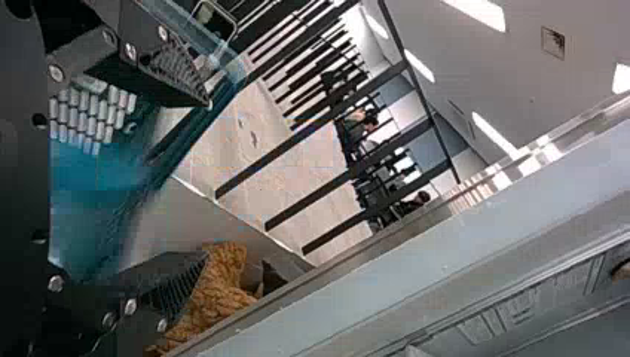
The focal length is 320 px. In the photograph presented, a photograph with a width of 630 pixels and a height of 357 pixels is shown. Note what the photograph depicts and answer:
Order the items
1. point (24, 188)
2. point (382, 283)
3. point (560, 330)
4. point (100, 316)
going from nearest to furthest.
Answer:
point (24, 188) → point (100, 316) → point (382, 283) → point (560, 330)

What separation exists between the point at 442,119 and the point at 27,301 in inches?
209.85

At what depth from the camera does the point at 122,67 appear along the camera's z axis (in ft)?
0.384

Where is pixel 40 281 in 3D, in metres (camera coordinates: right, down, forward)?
(-0.069, 0.026, 0.079)

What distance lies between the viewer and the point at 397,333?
0.276 m

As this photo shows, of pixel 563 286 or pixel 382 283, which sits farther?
pixel 563 286

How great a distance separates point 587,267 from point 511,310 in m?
0.080

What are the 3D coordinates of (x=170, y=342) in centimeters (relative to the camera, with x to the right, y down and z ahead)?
(-47.8, 52.8, 102.0)

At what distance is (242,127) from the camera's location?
181.0 cm

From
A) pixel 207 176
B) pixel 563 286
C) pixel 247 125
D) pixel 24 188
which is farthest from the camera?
pixel 247 125

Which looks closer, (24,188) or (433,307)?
(24,188)

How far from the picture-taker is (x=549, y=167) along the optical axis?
228mm

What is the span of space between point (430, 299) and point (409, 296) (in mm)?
20

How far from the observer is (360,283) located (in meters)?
0.257

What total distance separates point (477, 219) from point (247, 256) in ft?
4.169

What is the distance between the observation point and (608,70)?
2.287 meters

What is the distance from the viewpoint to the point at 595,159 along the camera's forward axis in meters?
0.216

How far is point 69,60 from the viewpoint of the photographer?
94mm

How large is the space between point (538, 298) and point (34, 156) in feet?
1.291

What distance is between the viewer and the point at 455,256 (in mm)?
230

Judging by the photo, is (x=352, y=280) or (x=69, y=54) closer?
(x=69, y=54)

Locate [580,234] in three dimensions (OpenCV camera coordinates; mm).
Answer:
(186, 41, 229)

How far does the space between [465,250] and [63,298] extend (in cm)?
22.5
